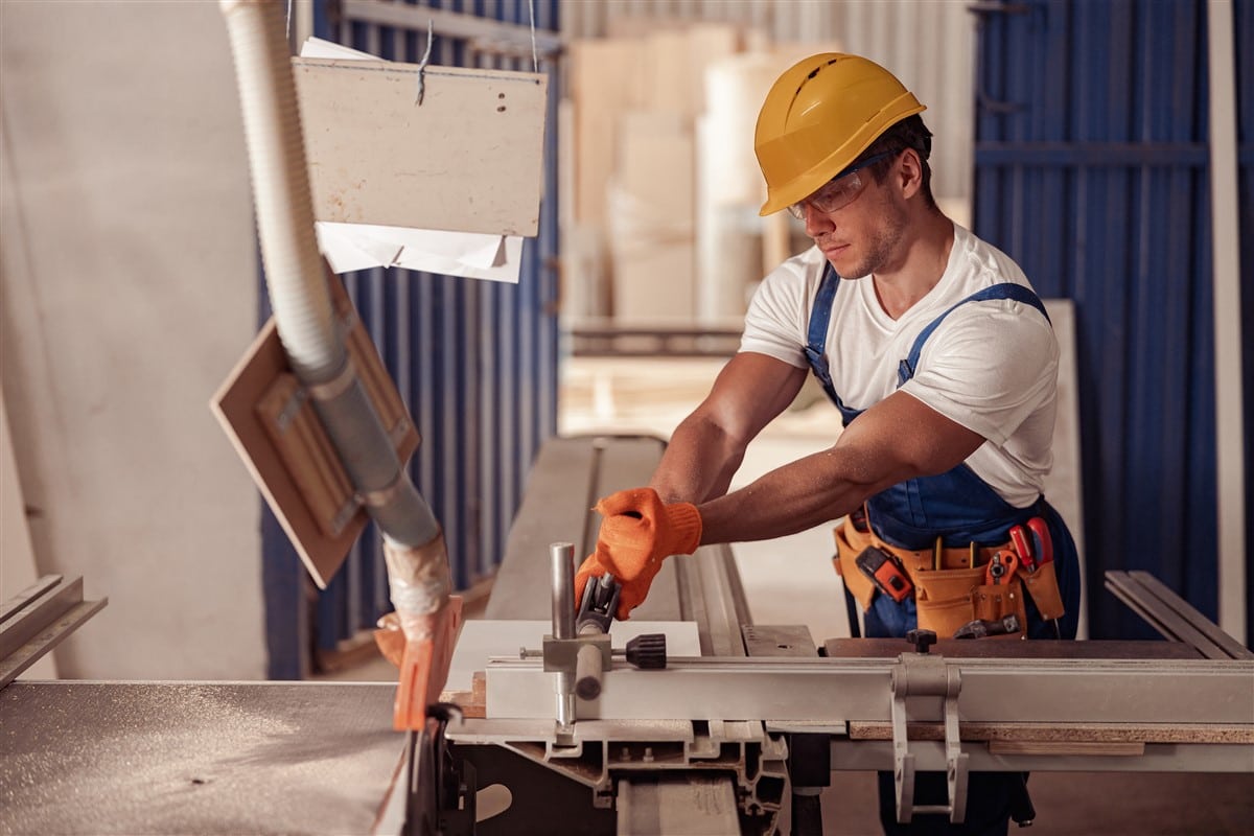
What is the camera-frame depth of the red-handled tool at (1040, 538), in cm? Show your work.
Edges: (1035, 517), (1046, 562)
Actual size parallel to the image plane ~ 9.1 cm
Size in pixels = sqrt((1046 - 1035)**2 + (562 - 517)**2) = 46 px
Focal length ~ 1280 px
Depth = focal length * actual size / size in pixels = 1280 * 9.1 / 46 = 253.2 cm
